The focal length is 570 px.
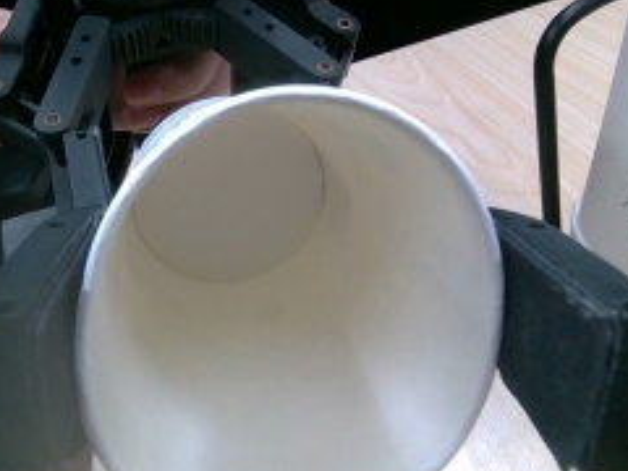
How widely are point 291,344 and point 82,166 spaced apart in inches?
2.65

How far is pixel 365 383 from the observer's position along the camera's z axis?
0.352ft

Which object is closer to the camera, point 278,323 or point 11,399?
point 11,399

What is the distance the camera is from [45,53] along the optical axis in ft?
0.54

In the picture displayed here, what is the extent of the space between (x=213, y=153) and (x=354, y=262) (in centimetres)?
4.2

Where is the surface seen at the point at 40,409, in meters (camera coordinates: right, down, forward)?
(-0.032, 0.020, 0.064)

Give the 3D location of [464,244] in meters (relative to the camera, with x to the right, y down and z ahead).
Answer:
(0.023, 0.001, 0.092)

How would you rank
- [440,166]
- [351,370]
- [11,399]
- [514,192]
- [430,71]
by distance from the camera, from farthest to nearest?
[430,71]
[514,192]
[351,370]
[440,166]
[11,399]

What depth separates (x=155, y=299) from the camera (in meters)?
0.13

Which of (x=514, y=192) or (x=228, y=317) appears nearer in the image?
(x=228, y=317)

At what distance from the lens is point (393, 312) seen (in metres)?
0.11

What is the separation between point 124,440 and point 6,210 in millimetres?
334

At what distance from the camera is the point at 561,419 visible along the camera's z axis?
7.9cm

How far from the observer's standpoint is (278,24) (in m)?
0.18

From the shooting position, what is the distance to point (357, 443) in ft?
0.32

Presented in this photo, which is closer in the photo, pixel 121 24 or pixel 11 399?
pixel 11 399

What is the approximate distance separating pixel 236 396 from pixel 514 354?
0.05 metres

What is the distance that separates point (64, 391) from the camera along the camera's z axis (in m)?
0.07

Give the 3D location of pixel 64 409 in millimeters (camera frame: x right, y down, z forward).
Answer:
(-32, 23, 71)

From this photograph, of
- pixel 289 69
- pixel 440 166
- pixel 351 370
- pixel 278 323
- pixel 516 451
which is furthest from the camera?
pixel 516 451

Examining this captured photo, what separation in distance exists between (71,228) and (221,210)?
2.41 inches

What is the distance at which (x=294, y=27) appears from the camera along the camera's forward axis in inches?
7.30

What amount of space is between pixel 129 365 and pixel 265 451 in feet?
0.09
